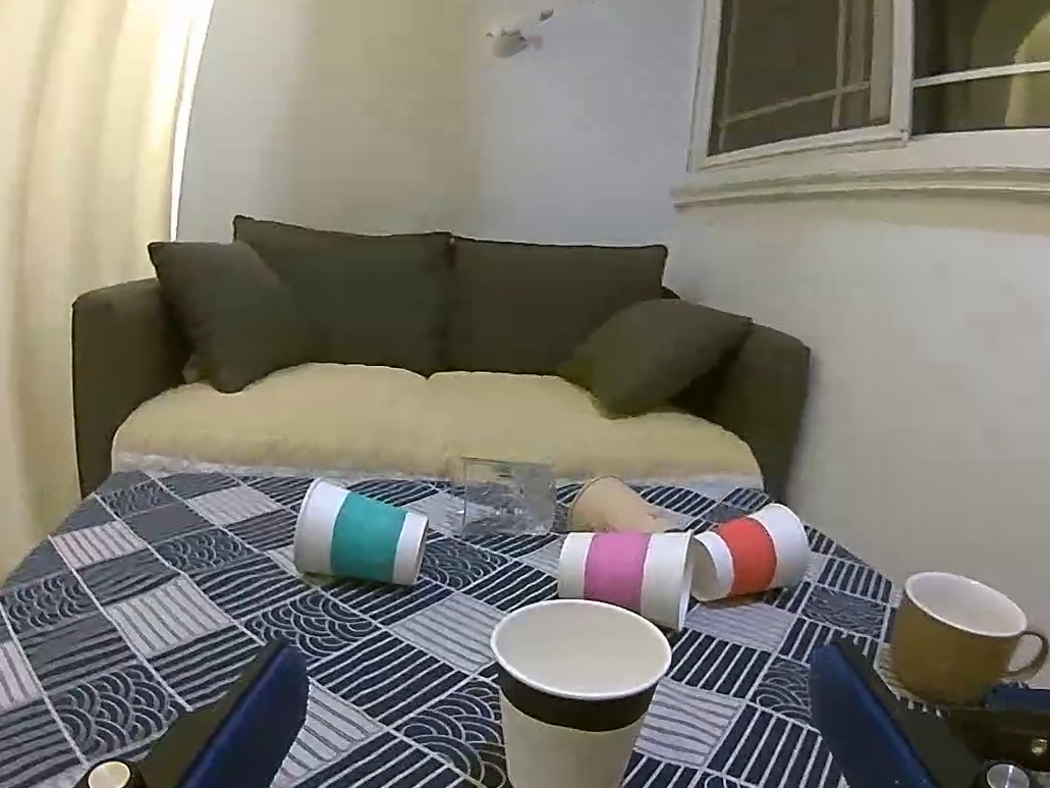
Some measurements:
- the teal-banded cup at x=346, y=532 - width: 0.061 m.
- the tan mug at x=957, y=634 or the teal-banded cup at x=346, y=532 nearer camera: The tan mug.
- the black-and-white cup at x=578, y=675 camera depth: 0.245 m.
